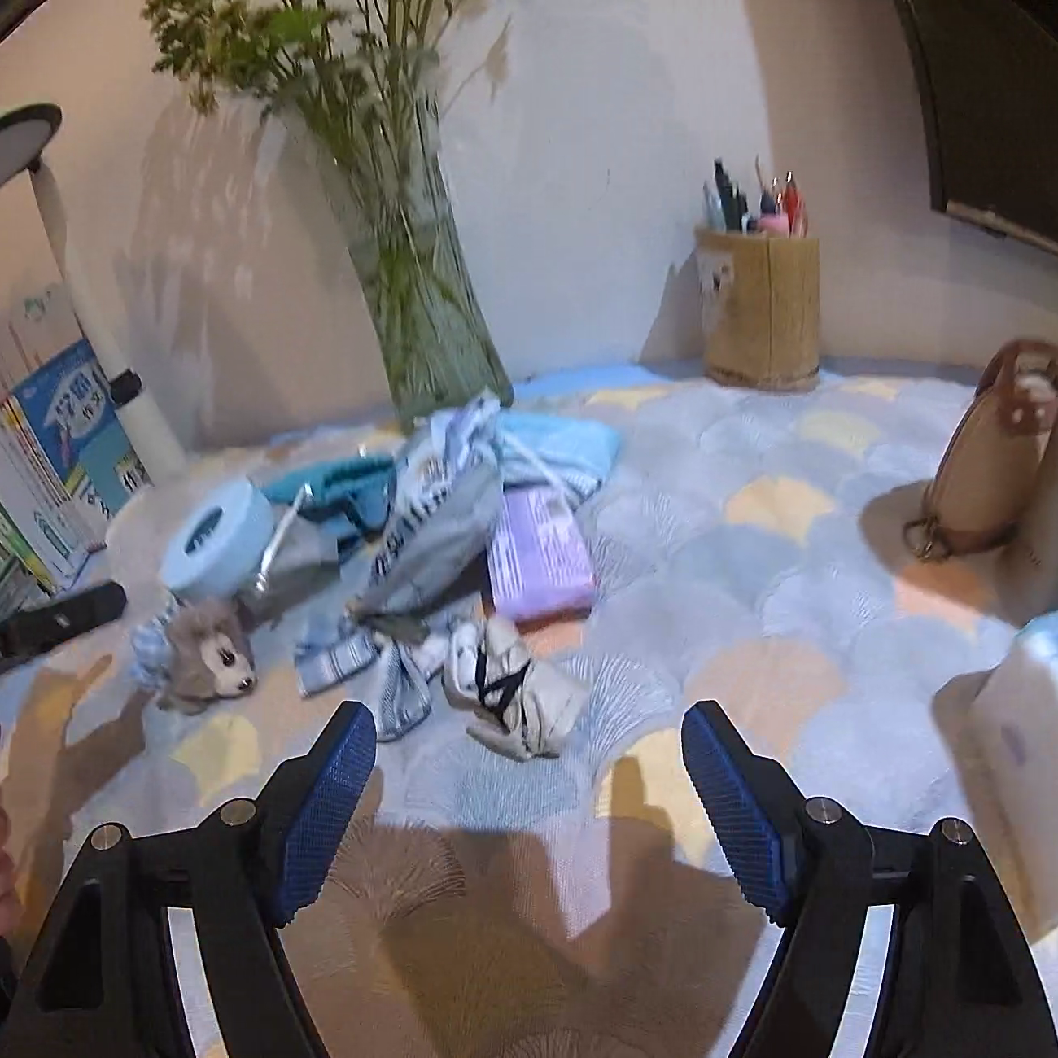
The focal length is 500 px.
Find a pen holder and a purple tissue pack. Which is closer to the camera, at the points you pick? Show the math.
Pen holder: at (759, 305), depth ≈ 26.7 cm
Purple tissue pack: at (539, 554), depth ≈ 20.2 cm
Depths: 20.2 < 26.7
Answer: purple tissue pack
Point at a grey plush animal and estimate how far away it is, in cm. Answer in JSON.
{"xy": [210, 651], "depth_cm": 18.9}
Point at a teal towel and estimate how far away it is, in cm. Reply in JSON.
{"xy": [340, 492], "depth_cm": 25.2}
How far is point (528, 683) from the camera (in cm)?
15.7
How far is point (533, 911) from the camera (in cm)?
12.3
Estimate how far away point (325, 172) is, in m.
0.232
